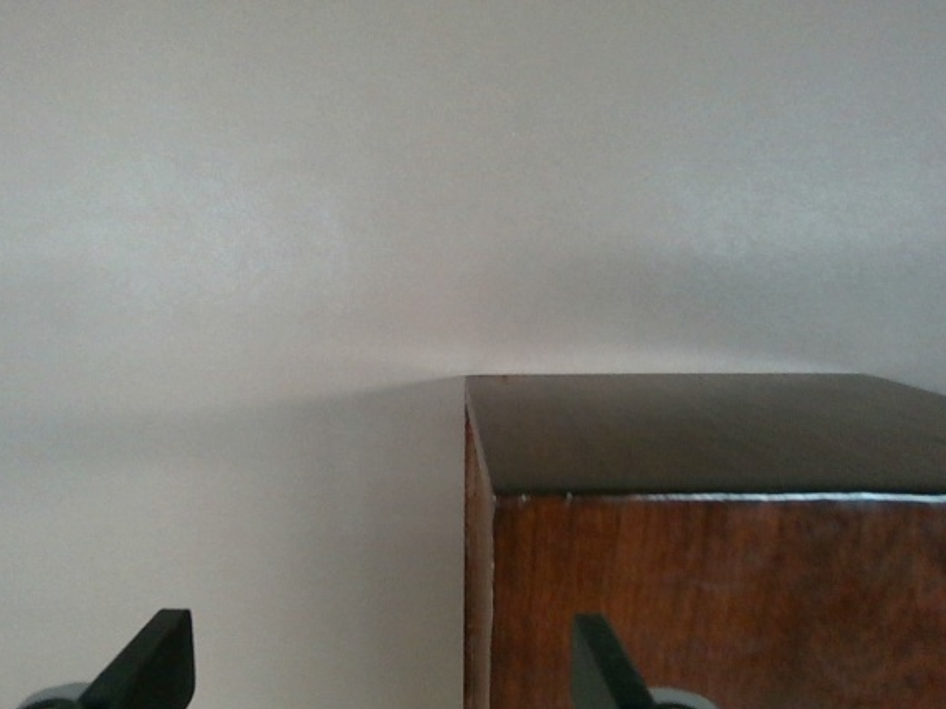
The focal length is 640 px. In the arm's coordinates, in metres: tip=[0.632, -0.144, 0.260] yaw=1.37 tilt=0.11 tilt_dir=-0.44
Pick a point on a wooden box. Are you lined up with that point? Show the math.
Wooden box: pixel (750, 521)
Where the gripper would land: (416, 420)
Gap right in the picture ≈ 0.119 m
Gap up in the picture ≈ 0.010 m, ignoring height (the point only appears below the landing spot because of the viewpoint)
Picture right, in the arm's axes = (cos(yaw), sin(yaw)) = (cos(1.37), sin(1.37)) = (0.199, 0.980)
Picture up, in the arm's axes = (-sin(yaw), cos(yaw)) = (-0.980, 0.199)
Move = gap right × picture right + gap up × picture up = 0.119 × (0.199, 0.980) + 0.010 × (-0.980, 0.199) = (0.014, 0.119) m
New position = tip + move = (0.632, -0.144) + (0.014, 0.119) = (0.646, -0.025) m
Length of the move = √(0.014² + 0.119²) = 0.120 m
Lined up (within 0.02 m)? 0.120 ≥ 0.02, so no
